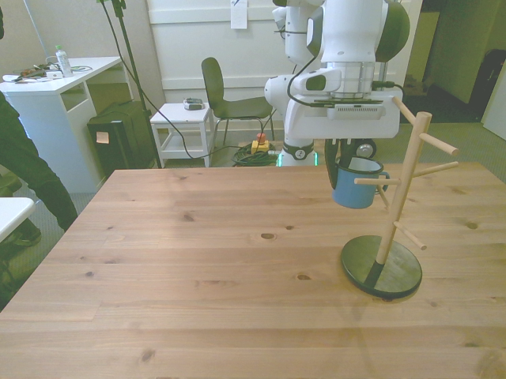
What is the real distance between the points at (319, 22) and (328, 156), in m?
0.23
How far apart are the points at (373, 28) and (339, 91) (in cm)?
10.0
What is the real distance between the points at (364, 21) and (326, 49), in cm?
6.7
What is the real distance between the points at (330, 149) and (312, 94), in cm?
10.8
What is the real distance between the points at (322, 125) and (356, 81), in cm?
8.8
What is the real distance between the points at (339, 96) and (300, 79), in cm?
7.2
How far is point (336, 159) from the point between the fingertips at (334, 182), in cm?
5.1
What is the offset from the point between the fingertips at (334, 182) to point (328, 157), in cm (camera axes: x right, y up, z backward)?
-1.7, 4.6, 2.6
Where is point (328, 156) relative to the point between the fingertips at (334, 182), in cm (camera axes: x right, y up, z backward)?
-1.7, 4.8, 2.7
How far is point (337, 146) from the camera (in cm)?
56.2
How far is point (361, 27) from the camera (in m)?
0.46
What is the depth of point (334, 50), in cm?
48.8
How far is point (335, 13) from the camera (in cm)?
46.7
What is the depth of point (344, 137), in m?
0.56
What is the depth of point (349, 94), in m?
0.51
